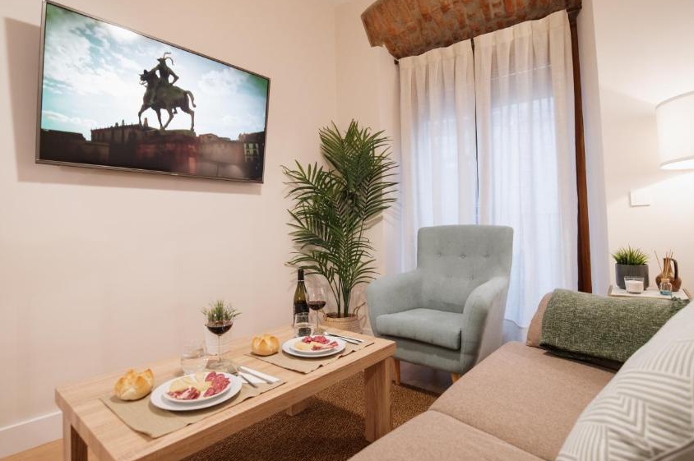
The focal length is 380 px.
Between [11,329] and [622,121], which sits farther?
[622,121]

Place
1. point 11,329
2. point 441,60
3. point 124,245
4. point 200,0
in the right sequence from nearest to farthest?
point 11,329, point 124,245, point 200,0, point 441,60

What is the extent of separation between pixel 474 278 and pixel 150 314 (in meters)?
2.08

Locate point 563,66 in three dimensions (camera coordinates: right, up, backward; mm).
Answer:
(1565, 1197, -2777)

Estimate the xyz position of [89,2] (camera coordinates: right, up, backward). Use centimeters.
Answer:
(-143, 127, -198)

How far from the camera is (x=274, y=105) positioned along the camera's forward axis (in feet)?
9.93

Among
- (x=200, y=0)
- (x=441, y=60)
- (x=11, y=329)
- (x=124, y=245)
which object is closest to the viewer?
(x=11, y=329)

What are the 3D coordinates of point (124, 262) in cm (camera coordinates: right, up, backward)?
(-129, -18, -212)

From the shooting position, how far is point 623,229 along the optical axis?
235 centimetres

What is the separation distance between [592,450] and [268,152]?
273 cm

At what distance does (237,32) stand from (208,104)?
0.75 metres

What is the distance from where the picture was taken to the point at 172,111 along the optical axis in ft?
7.38

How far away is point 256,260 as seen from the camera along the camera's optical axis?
2.86 m

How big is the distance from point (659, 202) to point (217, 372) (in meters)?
2.53

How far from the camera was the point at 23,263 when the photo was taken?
5.73 feet

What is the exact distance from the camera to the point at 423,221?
11.0 feet

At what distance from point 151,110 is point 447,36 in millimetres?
2547

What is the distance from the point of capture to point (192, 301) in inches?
95.9

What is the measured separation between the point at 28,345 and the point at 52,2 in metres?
1.66

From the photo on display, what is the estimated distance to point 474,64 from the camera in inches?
123

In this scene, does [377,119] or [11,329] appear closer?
[11,329]

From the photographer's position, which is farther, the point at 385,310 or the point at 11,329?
the point at 385,310

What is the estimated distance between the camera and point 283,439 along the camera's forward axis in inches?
69.1
